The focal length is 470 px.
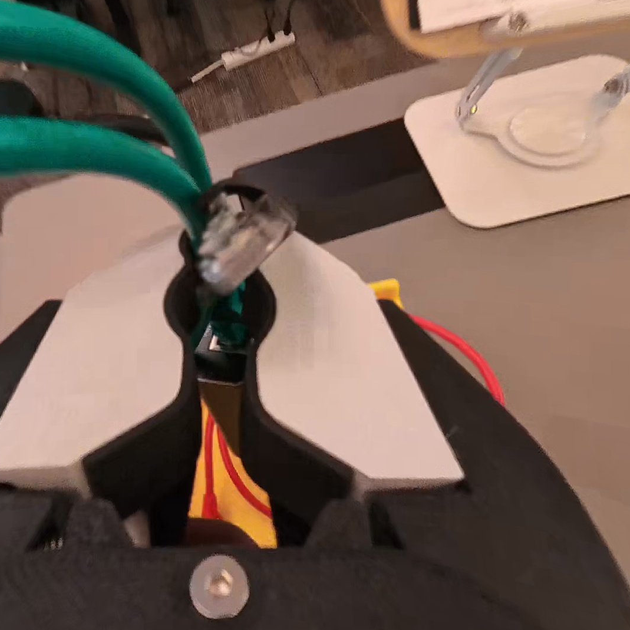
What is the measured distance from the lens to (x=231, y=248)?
0.087 meters

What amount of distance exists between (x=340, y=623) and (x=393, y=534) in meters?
0.015

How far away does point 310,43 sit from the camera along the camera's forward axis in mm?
1581

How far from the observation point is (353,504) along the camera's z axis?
0.065 metres

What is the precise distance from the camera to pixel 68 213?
0.483 m

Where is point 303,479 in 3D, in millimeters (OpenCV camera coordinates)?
(-2, 23, 72)

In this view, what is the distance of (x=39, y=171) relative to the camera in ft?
0.195

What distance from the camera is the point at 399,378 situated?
0.271 feet

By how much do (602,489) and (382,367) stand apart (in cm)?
36.4

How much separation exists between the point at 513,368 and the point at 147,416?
0.389 metres

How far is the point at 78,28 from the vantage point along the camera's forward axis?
59mm

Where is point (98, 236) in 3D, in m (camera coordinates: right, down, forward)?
(-0.234, -0.086, 0.471)

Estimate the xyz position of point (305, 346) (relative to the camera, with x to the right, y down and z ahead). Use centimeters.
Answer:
(-0.2, 0.5, 8.5)

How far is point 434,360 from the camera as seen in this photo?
8.7 centimetres

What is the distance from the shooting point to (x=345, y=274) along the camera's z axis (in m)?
0.104
